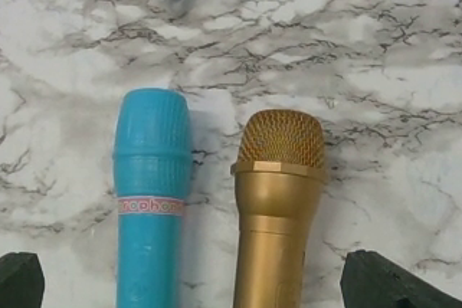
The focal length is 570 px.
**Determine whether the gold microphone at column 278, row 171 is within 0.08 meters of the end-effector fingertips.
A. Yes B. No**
B

